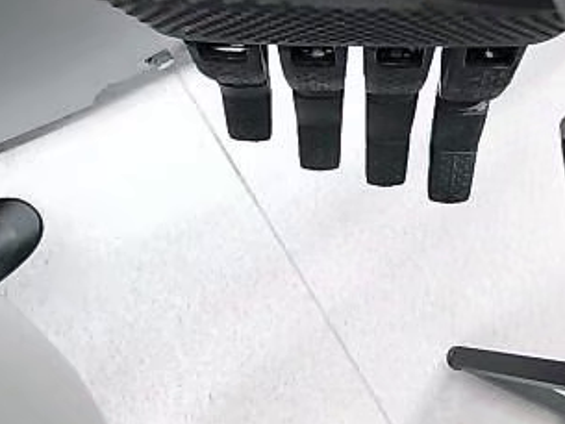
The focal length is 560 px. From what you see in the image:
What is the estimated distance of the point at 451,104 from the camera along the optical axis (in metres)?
0.135

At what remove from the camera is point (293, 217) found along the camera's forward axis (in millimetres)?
683

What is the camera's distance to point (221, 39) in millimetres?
100

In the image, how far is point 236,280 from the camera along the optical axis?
2.122 ft

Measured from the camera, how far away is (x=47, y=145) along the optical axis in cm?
59.3

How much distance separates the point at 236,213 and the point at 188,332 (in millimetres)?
142

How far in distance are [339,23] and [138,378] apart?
0.571m

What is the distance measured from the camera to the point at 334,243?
699 millimetres

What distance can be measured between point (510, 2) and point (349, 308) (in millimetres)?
634

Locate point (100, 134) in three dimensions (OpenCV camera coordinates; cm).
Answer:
(-18.6, -8.2, 61.3)

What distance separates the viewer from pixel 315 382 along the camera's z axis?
0.669m

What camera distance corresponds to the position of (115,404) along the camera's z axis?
1.919 ft

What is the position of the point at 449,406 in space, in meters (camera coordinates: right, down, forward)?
(0.228, 0.262, 0.737)

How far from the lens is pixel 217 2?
0.075m

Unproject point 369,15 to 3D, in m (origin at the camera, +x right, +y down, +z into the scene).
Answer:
(0.013, -0.029, 0.082)

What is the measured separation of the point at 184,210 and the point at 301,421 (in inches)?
10.98

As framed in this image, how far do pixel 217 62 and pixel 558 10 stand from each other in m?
0.067
